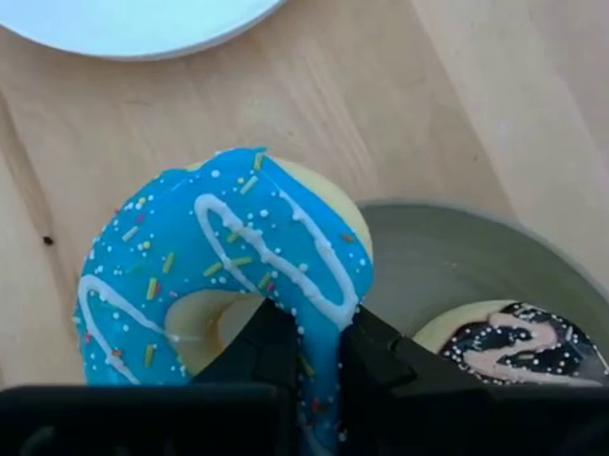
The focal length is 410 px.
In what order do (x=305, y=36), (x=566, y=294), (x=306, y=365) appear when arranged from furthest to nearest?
(x=305, y=36) > (x=566, y=294) > (x=306, y=365)

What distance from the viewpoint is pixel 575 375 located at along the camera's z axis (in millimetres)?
146

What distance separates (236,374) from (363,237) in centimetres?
4.0

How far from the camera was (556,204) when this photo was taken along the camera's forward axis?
7.40 inches

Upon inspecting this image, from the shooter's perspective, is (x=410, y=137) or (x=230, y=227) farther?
(x=410, y=137)

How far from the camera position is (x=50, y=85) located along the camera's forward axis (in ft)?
0.576

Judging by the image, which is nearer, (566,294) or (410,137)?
(566,294)

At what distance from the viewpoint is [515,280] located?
17.3cm

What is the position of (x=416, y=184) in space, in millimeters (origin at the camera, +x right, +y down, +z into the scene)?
(49, -19, 185)

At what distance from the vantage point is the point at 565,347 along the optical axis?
149 millimetres

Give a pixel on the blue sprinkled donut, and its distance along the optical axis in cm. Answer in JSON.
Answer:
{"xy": [226, 274], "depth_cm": 8.4}

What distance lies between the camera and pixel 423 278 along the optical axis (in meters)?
0.179

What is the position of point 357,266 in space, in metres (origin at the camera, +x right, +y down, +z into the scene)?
(0.010, 0.008, 0.082)

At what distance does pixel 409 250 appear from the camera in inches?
7.01

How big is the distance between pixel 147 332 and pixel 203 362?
1.4 centimetres

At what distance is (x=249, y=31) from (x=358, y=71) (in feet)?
0.172

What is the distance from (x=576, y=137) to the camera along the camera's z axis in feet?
0.626

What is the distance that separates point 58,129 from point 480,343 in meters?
0.194
